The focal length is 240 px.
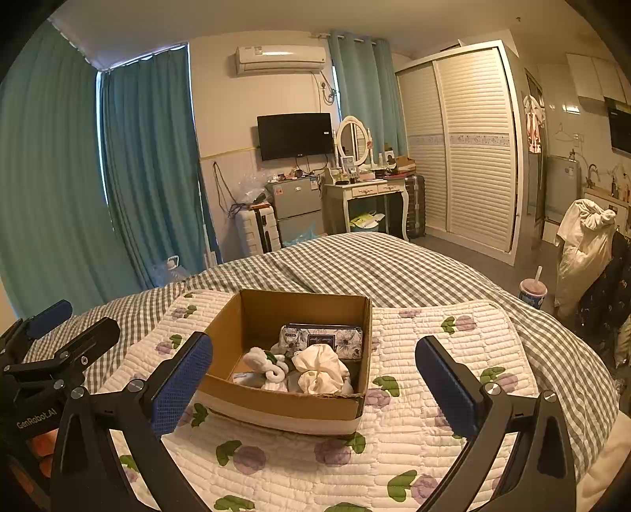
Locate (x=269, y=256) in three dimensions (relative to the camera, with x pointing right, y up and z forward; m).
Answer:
(-0.145, 0.027, 0.766)

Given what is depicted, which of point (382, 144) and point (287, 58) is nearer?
point (287, 58)

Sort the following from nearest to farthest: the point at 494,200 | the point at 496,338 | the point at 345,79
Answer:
the point at 496,338, the point at 494,200, the point at 345,79

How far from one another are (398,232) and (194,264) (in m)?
2.144

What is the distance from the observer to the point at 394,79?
215.7 cm

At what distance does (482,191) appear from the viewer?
1799 mm

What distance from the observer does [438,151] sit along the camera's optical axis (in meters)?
2.133

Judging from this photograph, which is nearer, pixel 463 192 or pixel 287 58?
pixel 287 58

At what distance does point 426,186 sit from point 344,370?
270.7cm

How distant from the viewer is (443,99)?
5.813ft

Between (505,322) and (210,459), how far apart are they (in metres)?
0.541

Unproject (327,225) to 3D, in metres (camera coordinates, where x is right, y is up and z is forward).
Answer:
(0.121, 0.360, 2.247)

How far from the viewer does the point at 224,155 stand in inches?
76.03

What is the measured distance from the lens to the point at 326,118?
2.094 metres

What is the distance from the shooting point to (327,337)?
32.5cm

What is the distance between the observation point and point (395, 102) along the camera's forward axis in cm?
228.6

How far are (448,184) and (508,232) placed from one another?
2.684 ft

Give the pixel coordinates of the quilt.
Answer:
(434, 453)
